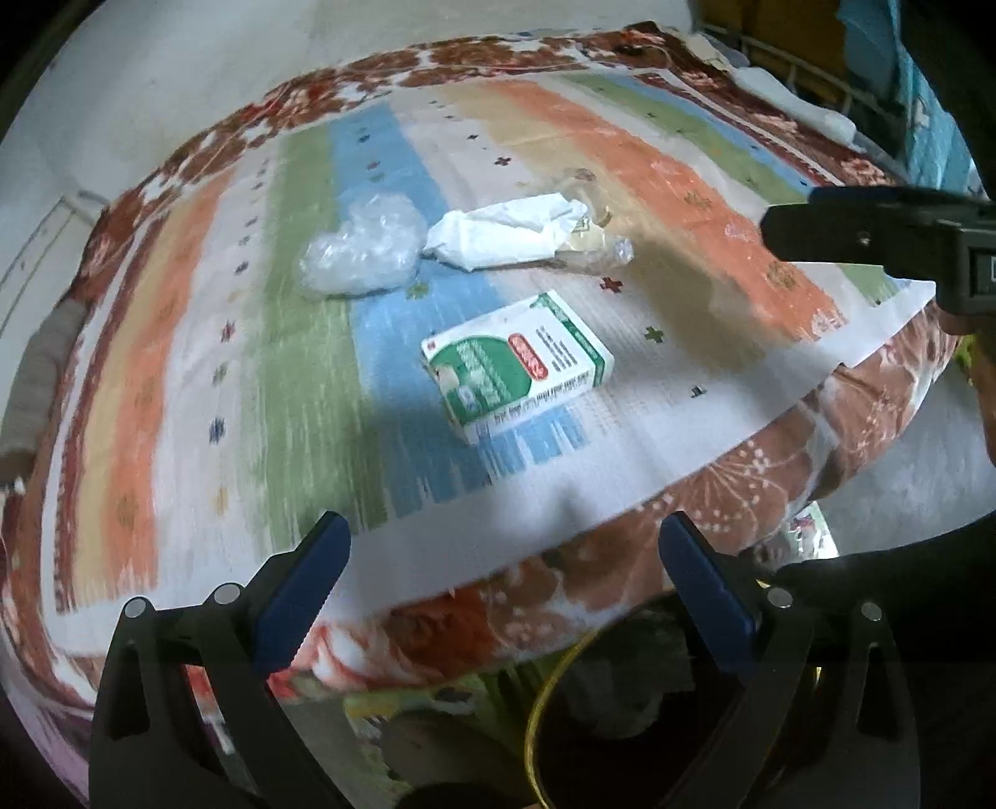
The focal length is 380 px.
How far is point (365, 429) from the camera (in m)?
0.24
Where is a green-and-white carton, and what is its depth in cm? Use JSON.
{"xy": [516, 361], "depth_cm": 22.1}
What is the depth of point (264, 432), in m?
0.24
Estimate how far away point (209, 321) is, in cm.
30.8
